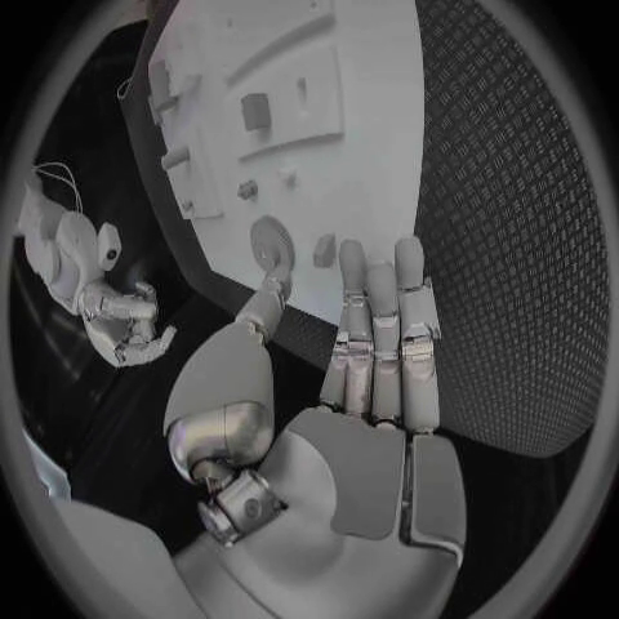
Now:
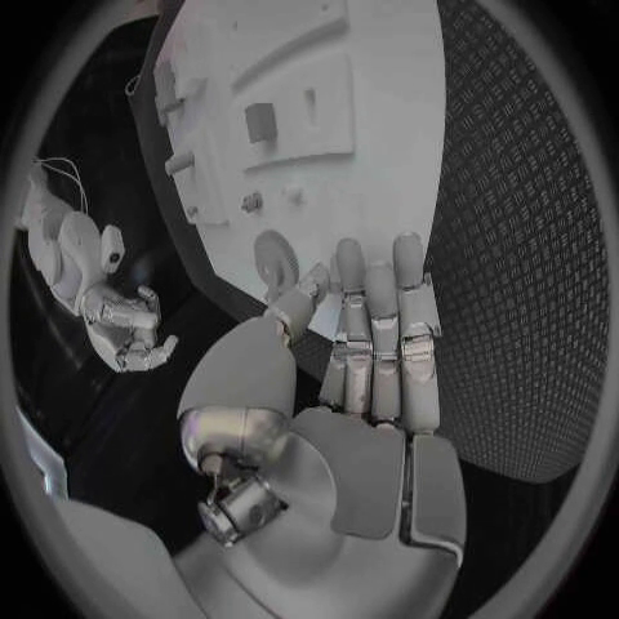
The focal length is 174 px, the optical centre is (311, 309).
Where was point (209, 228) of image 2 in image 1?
[204, 221]
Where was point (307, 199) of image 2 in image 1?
[301, 181]
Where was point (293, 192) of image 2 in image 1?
[287, 176]
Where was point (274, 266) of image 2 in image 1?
[270, 250]
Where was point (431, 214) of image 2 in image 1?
[418, 186]
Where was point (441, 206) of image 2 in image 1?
[427, 179]
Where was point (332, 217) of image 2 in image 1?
[325, 196]
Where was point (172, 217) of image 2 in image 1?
[166, 215]
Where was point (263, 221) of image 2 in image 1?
[259, 207]
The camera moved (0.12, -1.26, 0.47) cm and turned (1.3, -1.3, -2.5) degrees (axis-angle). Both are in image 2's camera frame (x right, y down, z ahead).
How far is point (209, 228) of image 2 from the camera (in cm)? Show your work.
Same point in image 1: (204, 221)
Lens distortion: too large to triangulate
Depth ≈ 25.7 cm
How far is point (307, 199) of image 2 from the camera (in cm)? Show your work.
Same point in image 1: (301, 181)
Lens distortion: too large to triangulate
Depth ≈ 12.8 cm
